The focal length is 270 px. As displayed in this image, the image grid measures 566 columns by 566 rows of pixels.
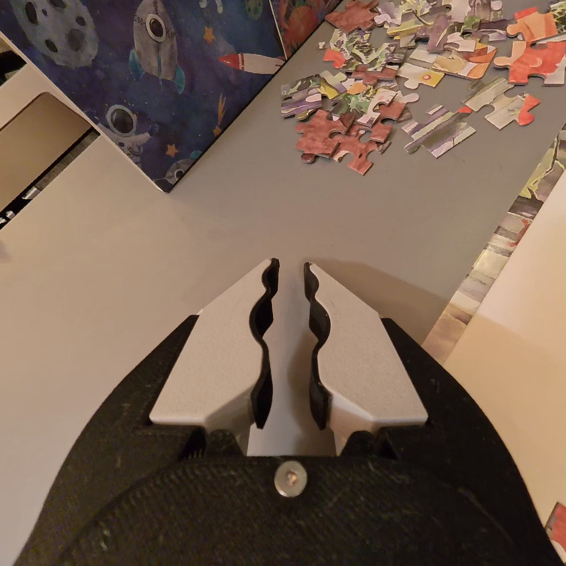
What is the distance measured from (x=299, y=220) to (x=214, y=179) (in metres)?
0.077

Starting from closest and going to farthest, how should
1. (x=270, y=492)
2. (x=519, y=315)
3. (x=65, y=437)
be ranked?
1. (x=270, y=492)
2. (x=519, y=315)
3. (x=65, y=437)

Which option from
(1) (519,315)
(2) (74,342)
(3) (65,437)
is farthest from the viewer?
(2) (74,342)

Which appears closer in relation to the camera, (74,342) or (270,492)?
(270,492)

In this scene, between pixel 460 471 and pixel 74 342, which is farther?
pixel 74 342

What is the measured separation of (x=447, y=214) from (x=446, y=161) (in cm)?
3.9

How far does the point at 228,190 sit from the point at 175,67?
0.077 m

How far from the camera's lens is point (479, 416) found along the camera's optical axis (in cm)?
6.2

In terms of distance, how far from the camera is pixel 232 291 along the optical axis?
0.110 metres

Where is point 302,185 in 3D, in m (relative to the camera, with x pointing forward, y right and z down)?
(0.190, 0.014, -0.067)

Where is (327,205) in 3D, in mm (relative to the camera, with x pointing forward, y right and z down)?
(180, 30, -51)

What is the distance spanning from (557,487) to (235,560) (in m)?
0.148

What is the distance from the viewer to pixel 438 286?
5.78 inches

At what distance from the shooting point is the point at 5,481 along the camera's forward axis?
0.536 feet

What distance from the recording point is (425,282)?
0.149 m

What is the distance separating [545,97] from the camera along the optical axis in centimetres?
17.0

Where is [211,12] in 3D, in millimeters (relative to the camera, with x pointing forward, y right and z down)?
(179, -44, -169)

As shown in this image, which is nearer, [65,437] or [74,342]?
[65,437]

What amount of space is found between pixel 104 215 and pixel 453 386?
0.251m

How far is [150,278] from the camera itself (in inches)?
7.55

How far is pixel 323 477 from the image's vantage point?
0.160ft

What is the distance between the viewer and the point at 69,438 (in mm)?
165

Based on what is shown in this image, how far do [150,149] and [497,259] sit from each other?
0.224 m
